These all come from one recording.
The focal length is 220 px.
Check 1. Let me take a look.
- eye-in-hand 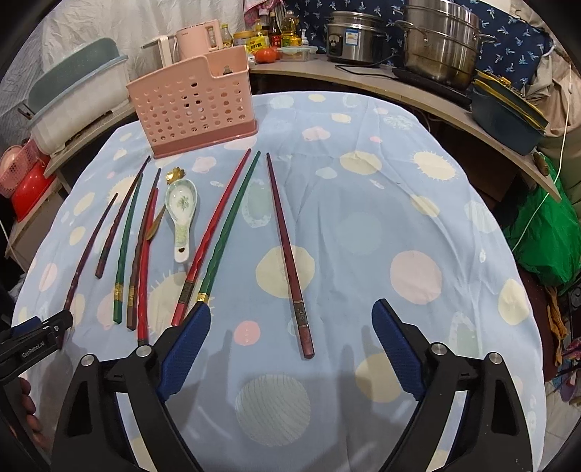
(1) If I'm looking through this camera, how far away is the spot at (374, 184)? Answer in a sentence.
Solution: From where the picture was taken, the spot at (374, 184) is about 8.7 inches away.
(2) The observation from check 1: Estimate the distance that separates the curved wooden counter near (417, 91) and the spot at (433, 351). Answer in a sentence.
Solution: Taking depth into account, the curved wooden counter near (417, 91) and the spot at (433, 351) are 28.4 inches apart.
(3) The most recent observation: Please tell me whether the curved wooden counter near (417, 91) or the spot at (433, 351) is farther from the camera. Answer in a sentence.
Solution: Of the two, the curved wooden counter near (417, 91) and the spot at (433, 351), the farther is the curved wooden counter near (417, 91).
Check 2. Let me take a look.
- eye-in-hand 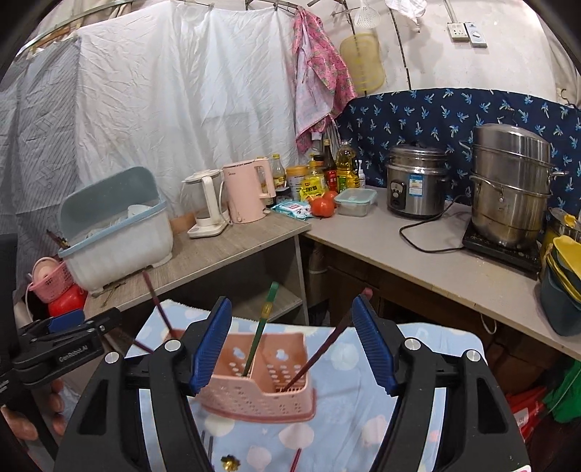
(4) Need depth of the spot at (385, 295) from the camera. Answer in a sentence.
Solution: From where the picture was taken, the spot at (385, 295) is about 27.3 inches away.
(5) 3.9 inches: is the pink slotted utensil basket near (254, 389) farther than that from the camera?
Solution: yes
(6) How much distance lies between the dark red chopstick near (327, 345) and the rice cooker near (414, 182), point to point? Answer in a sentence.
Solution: The direct distance between the dark red chopstick near (327, 345) and the rice cooker near (414, 182) works out to 27.2 inches.
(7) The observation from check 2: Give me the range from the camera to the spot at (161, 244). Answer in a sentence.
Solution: In camera coordinates, the spot at (161, 244) has a depth of 23.7 inches.
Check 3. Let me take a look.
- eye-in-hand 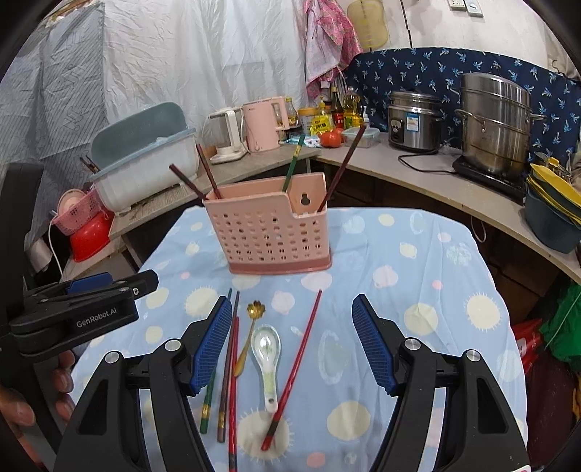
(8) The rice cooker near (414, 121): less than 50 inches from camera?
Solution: yes
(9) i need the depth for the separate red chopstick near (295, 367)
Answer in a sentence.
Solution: The separate red chopstick near (295, 367) has a depth from the camera of 9.6 inches.
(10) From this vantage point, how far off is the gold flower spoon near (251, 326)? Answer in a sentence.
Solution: The distance from the camera to the gold flower spoon near (251, 326) is 12.0 inches.
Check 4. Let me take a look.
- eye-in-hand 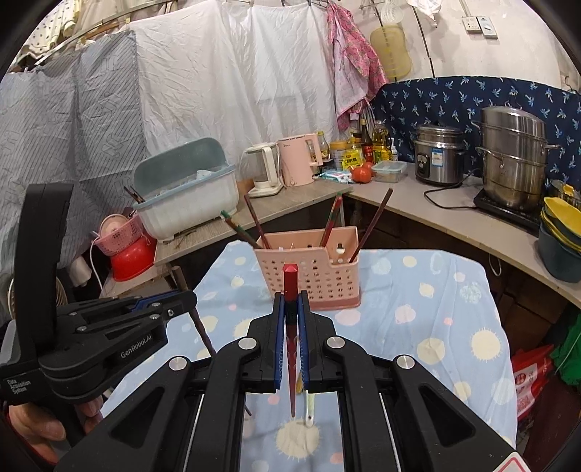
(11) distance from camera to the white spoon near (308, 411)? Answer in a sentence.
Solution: The range from the camera to the white spoon near (308, 411) is 10.2 inches.
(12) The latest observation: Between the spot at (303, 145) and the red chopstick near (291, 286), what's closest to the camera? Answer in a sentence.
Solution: Of the spot at (303, 145) and the red chopstick near (291, 286), the one in front from the camera's view is the red chopstick near (291, 286).
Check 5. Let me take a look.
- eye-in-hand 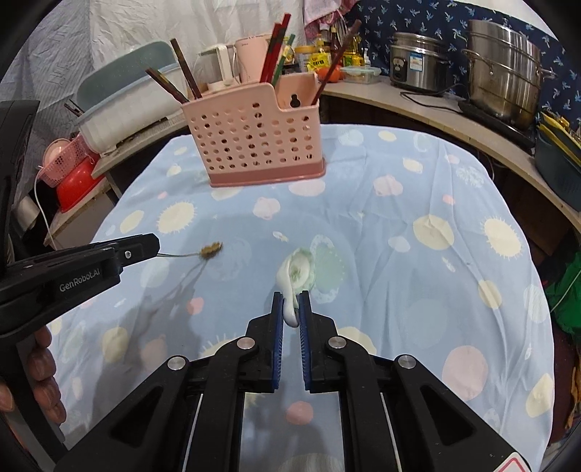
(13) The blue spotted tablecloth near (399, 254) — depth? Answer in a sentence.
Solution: From the viewpoint of this photo, the blue spotted tablecloth near (399, 254) is 8.0 inches away.
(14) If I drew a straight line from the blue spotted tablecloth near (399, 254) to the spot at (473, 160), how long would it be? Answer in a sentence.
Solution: The distance separating the blue spotted tablecloth near (399, 254) and the spot at (473, 160) is roughly 11.5 inches.
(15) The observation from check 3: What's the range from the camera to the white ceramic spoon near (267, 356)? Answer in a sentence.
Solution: The range from the camera to the white ceramic spoon near (267, 356) is 10.2 inches.
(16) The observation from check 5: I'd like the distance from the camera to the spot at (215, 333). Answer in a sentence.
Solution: Seen from the camera, the spot at (215, 333) lies at a depth of 7.2 inches.
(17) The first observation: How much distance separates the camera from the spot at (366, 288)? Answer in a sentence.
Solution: The camera is separated from the spot at (366, 288) by 6.3 inches.
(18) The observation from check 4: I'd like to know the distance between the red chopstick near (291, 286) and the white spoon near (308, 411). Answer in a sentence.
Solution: The distance from the red chopstick near (291, 286) to the white spoon near (308, 411) is 10.4 inches.
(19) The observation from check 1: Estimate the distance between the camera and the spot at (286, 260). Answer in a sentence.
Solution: The spot at (286, 260) lies at roughly 7.1 inches from the camera.
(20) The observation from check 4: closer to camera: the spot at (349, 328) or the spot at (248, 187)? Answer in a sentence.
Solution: Of the two, the spot at (349, 328) and the spot at (248, 187), the one nearest the camera is the spot at (349, 328).
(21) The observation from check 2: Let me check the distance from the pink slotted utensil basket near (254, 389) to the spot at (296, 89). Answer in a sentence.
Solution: From the pink slotted utensil basket near (254, 389) to the spot at (296, 89) it is 49.4 inches.
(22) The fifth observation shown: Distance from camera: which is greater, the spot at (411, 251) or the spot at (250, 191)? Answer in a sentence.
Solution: When the spot at (411, 251) and the spot at (250, 191) are compared by camera distance, the farther is the spot at (250, 191).
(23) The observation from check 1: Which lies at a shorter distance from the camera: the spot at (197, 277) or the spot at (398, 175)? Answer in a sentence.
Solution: Of the two, the spot at (197, 277) and the spot at (398, 175), the one nearest the camera is the spot at (197, 277).
